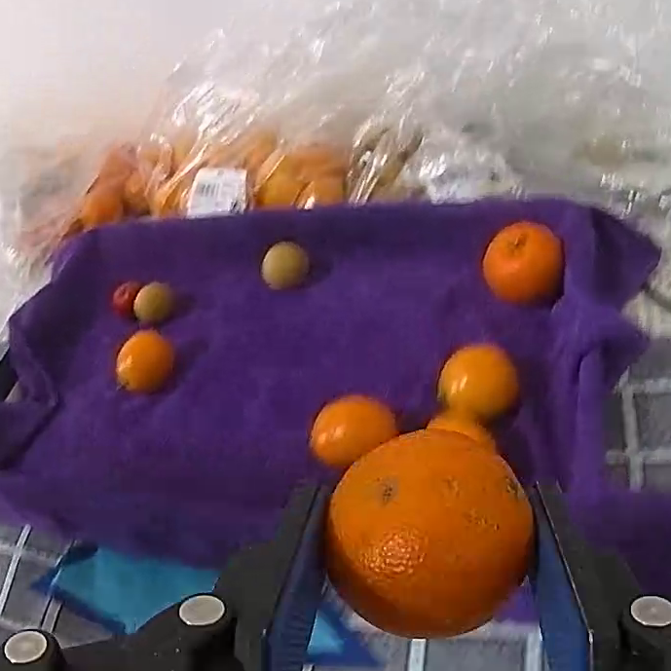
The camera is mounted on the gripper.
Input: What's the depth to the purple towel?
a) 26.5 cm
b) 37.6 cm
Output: a)
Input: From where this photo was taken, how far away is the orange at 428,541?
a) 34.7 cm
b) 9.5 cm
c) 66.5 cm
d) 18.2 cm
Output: b)
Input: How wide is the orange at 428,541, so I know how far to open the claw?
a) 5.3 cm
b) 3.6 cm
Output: b)
